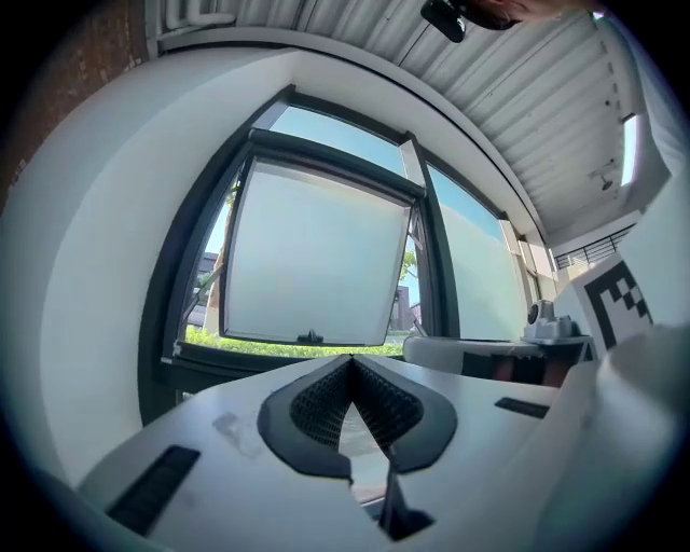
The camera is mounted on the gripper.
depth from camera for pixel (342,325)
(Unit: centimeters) 77.8 centimeters
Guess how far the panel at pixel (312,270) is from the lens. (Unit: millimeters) 704 millimeters
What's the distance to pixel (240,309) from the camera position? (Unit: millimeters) 617 millimeters
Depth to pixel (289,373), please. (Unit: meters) 0.075 meters
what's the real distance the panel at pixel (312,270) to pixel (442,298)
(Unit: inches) 21.6 inches
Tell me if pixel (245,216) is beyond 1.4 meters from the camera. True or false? false
